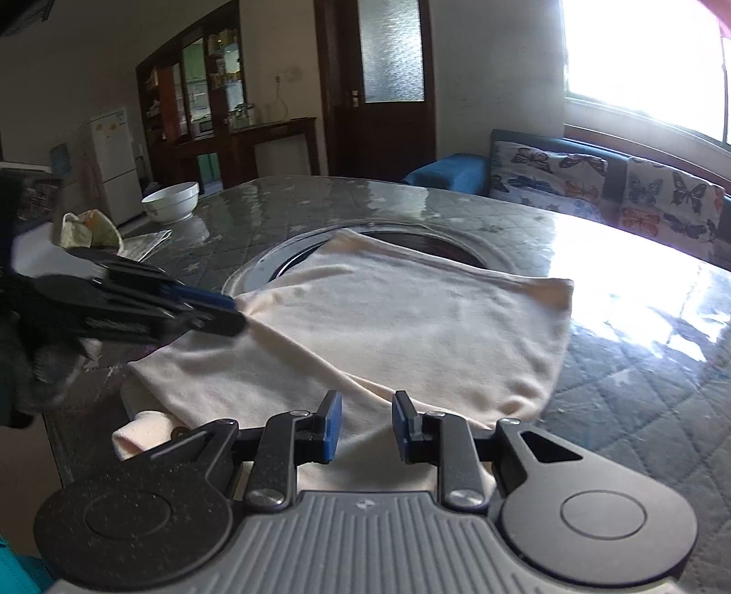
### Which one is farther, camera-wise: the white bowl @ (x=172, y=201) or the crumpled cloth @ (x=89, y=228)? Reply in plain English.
Probably the white bowl.

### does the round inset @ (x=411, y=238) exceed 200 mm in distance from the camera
Yep

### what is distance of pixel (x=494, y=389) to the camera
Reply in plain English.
About 206 mm.

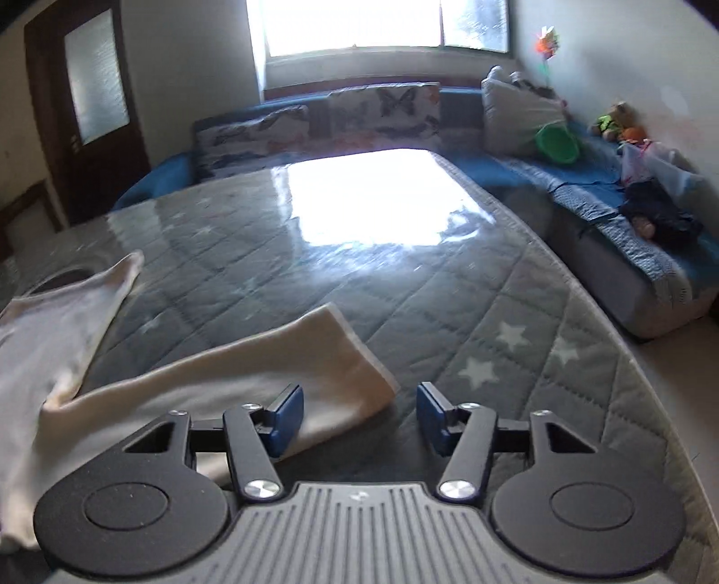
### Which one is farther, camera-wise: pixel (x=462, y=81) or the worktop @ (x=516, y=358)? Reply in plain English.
Probably pixel (x=462, y=81).

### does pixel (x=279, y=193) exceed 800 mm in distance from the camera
Nope

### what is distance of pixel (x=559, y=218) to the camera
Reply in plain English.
About 1273 mm.

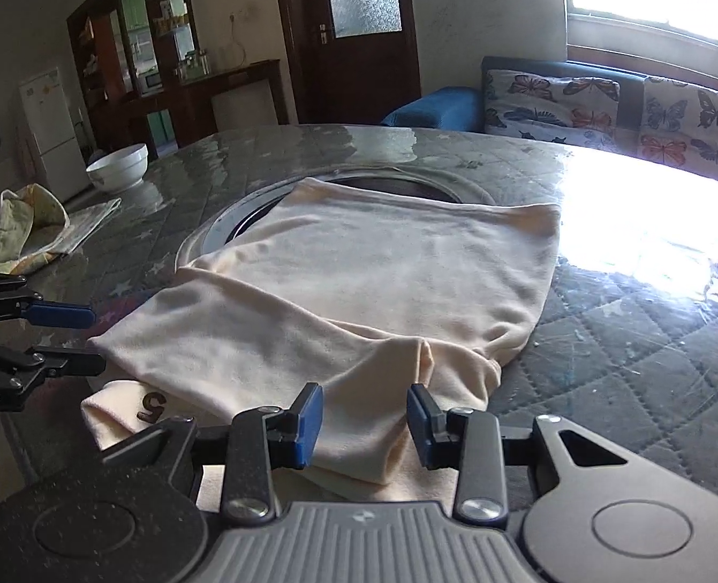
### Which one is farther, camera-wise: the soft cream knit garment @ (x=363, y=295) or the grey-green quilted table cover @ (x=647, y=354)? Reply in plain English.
Probably the soft cream knit garment.

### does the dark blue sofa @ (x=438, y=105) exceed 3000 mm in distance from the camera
Nope

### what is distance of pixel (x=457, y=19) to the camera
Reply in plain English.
About 1617 mm.

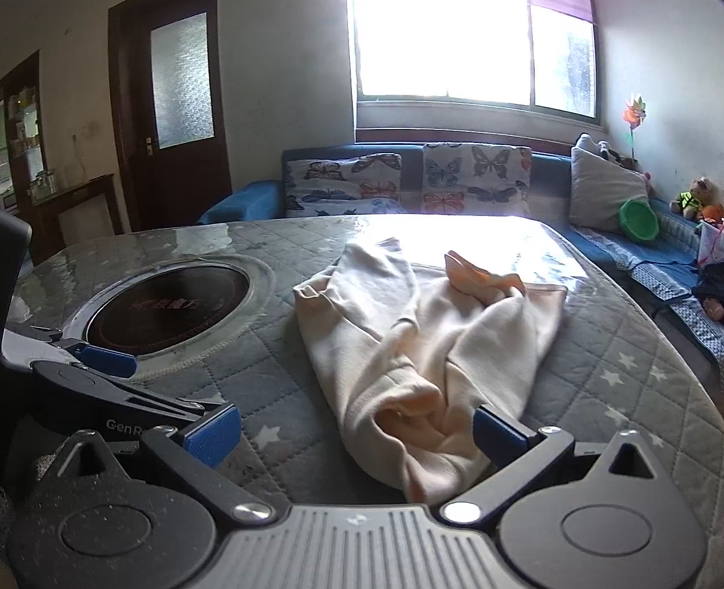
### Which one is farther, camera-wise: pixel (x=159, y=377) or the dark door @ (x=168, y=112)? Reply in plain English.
Probably the dark door @ (x=168, y=112).

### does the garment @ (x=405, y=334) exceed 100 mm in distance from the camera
Yep

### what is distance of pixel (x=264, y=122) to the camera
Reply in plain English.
About 1916 mm.

